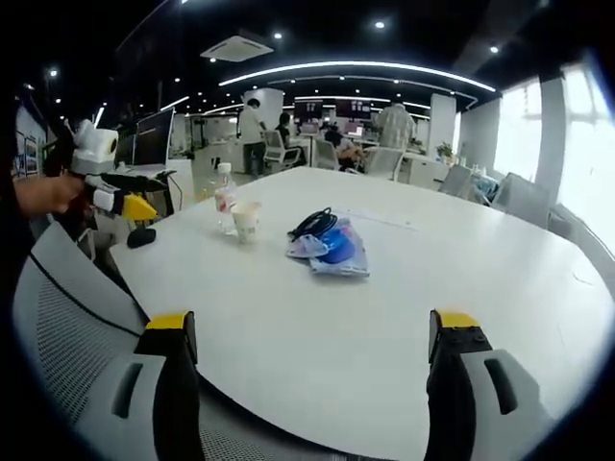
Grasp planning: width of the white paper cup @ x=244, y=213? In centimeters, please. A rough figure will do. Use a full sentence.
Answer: The white paper cup @ x=244, y=213 has a width of 5 centimeters.
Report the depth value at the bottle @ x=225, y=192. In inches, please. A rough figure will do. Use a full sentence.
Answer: The range from the camera to the bottle @ x=225, y=192 is 17 inches.
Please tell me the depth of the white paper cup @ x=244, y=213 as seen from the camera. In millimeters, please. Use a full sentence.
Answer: The z-distance from the camera to the white paper cup @ x=244, y=213 is 412 millimeters.
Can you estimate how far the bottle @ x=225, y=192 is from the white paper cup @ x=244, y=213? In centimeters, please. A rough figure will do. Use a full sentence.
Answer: The 3D distance between the white paper cup @ x=244, y=213 and the bottle @ x=225, y=192 comes to 8 centimeters.
